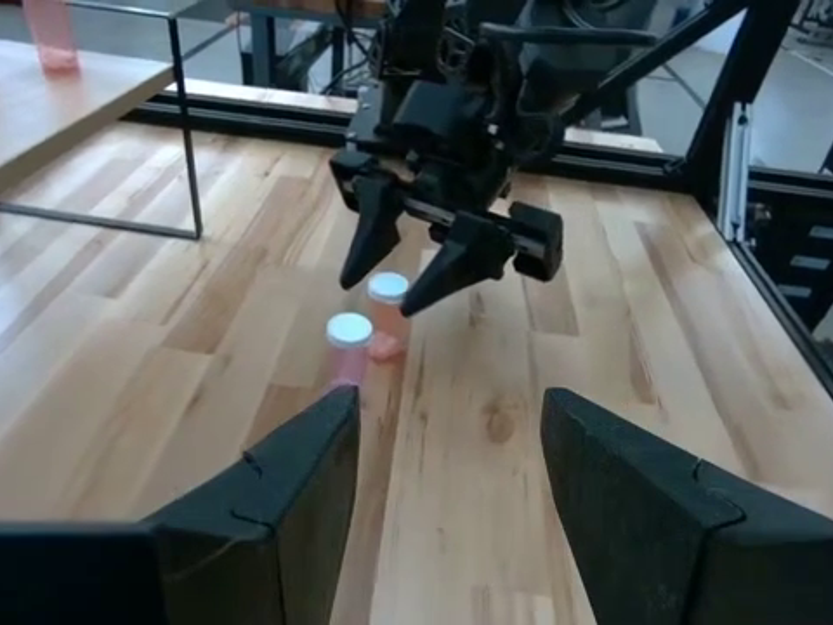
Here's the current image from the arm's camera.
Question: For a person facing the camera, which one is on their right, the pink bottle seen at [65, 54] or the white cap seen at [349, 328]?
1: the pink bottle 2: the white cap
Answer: 1

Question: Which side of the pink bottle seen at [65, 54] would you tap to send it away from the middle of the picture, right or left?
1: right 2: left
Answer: 1

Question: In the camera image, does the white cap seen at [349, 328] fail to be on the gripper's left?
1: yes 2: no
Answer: 2

